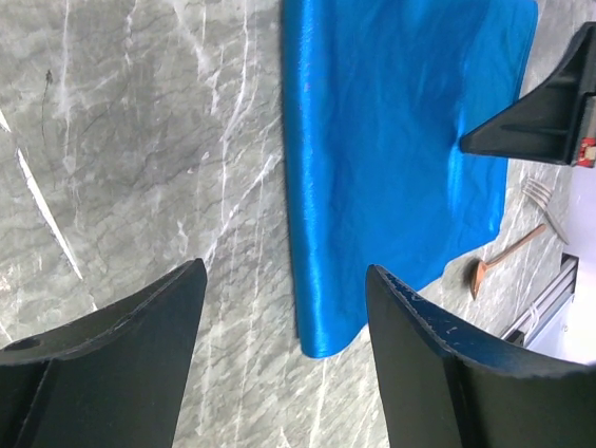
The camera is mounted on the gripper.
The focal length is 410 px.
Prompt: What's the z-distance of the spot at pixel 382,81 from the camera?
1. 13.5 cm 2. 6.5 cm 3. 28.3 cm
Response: 3

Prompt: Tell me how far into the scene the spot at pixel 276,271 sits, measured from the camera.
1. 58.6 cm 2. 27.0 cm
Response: 2

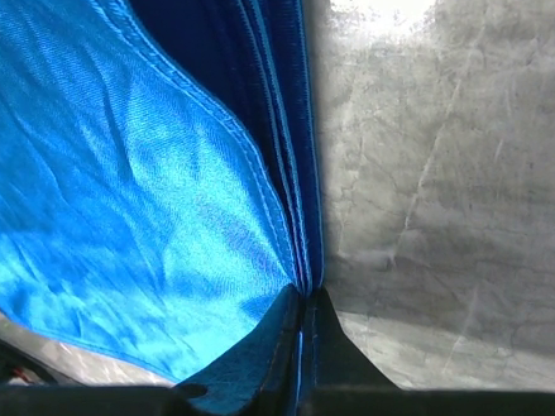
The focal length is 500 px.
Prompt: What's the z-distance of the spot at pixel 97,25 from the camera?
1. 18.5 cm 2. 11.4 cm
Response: 2

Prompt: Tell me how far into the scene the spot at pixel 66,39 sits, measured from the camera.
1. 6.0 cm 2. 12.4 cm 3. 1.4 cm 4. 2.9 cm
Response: 2

